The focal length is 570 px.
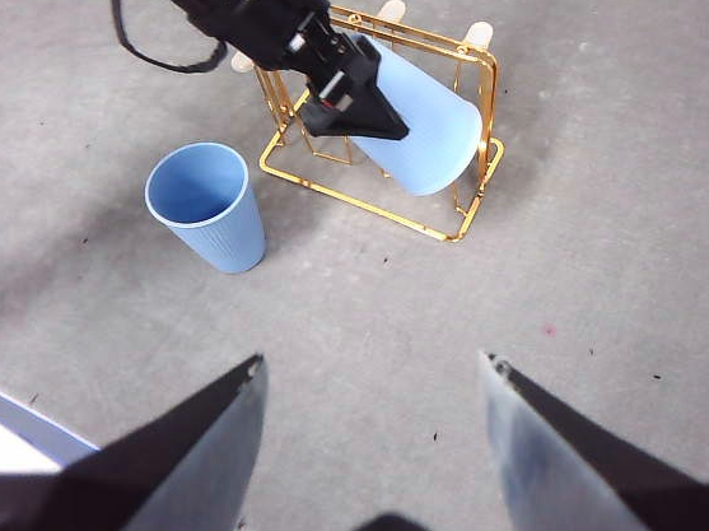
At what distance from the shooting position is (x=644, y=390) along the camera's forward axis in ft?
1.491

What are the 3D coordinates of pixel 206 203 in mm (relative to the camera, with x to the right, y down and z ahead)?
(-136, -58, 535)

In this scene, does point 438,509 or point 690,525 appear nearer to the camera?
point 690,525

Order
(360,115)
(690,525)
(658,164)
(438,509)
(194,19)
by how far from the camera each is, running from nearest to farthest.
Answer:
(690,525), (194,19), (360,115), (438,509), (658,164)

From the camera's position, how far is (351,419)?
18.65 inches

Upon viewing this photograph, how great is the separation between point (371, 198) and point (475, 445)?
25.3 cm

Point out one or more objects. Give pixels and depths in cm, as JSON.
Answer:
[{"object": "rack", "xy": [476, 196], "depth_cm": 55.0}]

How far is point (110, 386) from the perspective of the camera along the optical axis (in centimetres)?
51.2

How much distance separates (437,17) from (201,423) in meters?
0.672

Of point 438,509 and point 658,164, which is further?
point 658,164

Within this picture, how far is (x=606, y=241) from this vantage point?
0.517 metres

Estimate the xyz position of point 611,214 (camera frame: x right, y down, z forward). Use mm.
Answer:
(241, -48, 528)

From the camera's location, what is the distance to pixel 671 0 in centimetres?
63.9

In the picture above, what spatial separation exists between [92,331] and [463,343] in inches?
13.24

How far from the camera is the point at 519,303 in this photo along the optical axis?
0.500 meters

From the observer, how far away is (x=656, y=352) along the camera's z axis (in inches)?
18.35

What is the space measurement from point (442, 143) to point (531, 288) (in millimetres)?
176

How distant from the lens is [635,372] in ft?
1.512
